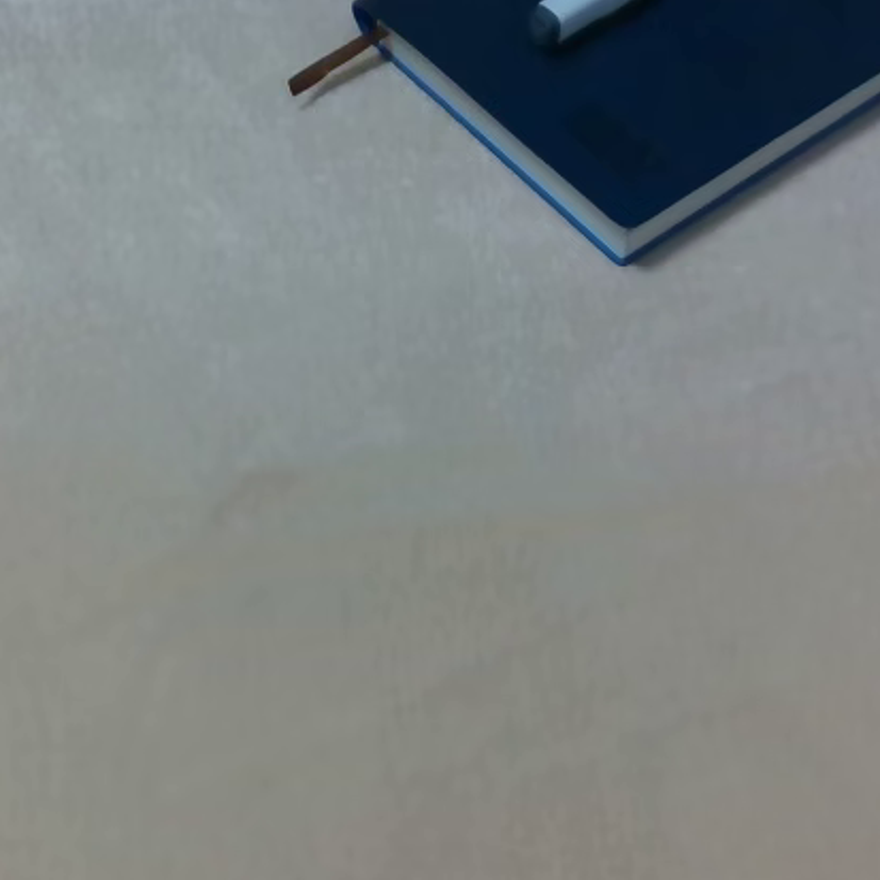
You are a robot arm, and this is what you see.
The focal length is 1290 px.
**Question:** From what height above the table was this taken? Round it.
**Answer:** 13 inches.

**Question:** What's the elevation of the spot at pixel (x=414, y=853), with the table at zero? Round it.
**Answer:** 0 inches.

